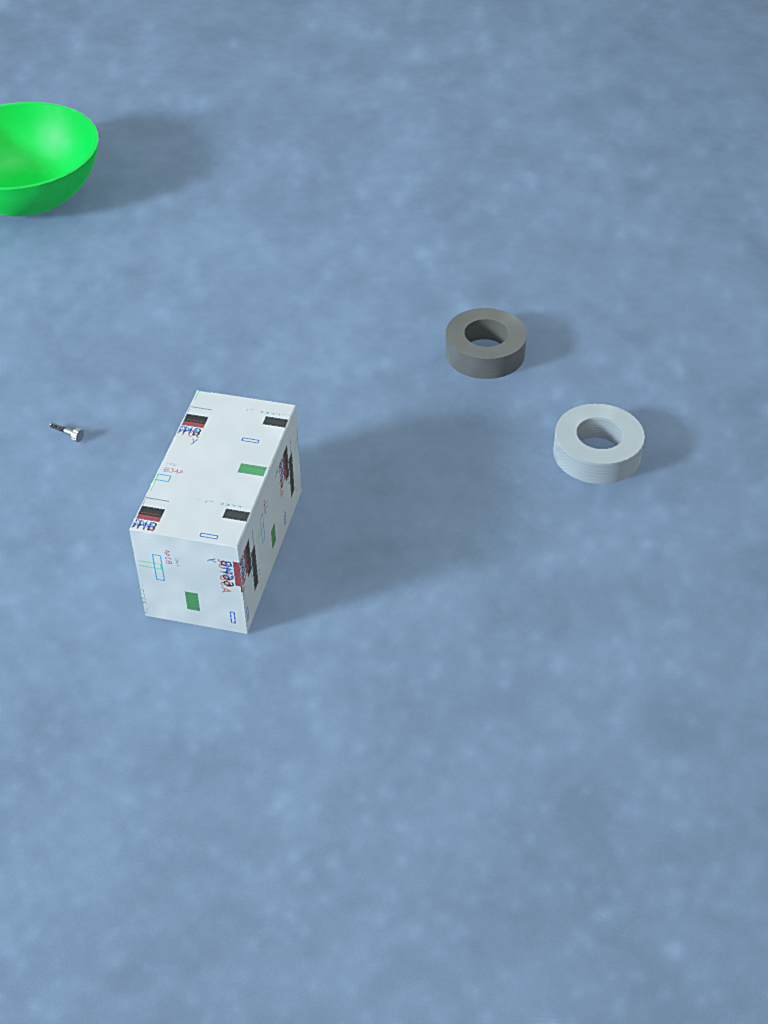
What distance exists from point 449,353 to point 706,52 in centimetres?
52.7

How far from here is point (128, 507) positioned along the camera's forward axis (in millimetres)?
960

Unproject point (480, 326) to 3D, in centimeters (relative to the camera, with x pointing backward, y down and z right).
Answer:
(-107.2, -13.7, 7.1)

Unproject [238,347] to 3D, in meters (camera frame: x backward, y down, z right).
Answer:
(-1.076, -0.122, -0.108)

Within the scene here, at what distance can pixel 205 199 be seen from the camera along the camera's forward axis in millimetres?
1211

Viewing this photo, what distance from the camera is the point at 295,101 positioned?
4.334 ft

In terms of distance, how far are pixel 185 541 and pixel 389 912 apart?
0.239 metres

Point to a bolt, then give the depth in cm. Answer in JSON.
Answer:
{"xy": [74, 433], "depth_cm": 99.8}

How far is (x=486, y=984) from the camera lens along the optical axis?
2.380 feet

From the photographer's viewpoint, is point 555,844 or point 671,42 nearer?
point 555,844

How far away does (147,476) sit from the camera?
3.216 feet

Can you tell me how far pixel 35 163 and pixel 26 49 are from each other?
0.216 m

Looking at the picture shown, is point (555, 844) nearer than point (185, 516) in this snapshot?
Yes

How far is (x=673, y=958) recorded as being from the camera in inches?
28.93

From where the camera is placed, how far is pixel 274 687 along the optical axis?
0.856m

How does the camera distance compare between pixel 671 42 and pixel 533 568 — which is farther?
pixel 671 42

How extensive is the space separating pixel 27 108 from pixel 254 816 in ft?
2.321

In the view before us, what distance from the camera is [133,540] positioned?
2.771ft
